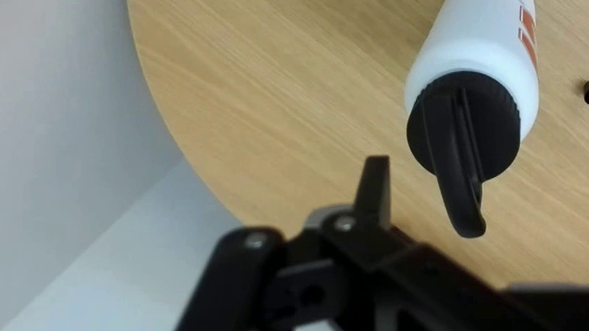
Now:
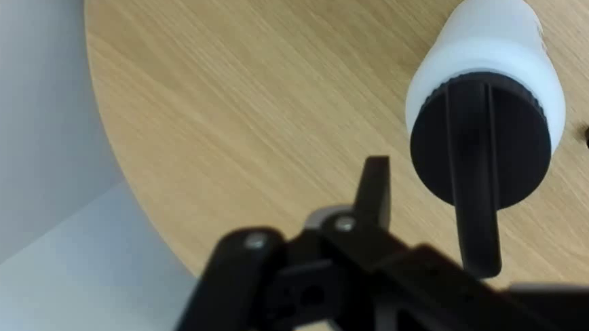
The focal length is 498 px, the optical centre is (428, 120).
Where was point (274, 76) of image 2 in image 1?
[300, 65]
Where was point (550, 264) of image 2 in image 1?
[564, 205]
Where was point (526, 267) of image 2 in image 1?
[542, 209]
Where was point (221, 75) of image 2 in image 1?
[255, 68]
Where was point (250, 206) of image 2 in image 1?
[296, 177]
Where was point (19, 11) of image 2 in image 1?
[78, 32]
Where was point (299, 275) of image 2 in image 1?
on the gripper
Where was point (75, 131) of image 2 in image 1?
[140, 124]
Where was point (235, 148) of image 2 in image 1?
[276, 129]
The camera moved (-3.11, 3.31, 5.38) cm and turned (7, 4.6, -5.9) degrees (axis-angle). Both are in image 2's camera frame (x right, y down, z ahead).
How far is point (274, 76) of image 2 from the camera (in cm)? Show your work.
Match in image 1: (300, 65)
Lens distortion: small
Without the rotation = (300, 65) rotated by (-7, -4.6, 5.9) degrees = (261, 110)
Parallax in y = 110 - 76 = 34 px
Pixels from centre = 110 - 120 = -10 px
Depth = (focal length * move down - pixels from centre * move ahead) / parallax = (498 * 3.31 - (-10) * 5.38) / 34 = (1648.38 - (-53.8)) / 34 = 1702.18 / 34 = 50.1 cm
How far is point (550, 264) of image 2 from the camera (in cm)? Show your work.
Match in image 1: (564, 205)
Lens distortion: small
Without the rotation = (564, 205) rotated by (-7, -4.6, 5.9) degrees = (513, 279)
Parallax in x = 513 - 550 = -37 px
Pixels from centre = 513 - 428 = 85 px
Depth = (focal length * move right - pixels from centre * move ahead) / parallax = (498 * (-3.11) - 85 * 5.38) / (-37) = (-1548.78 - 457.3) / (-37) = -2006.08 / (-37) = 54.2 cm
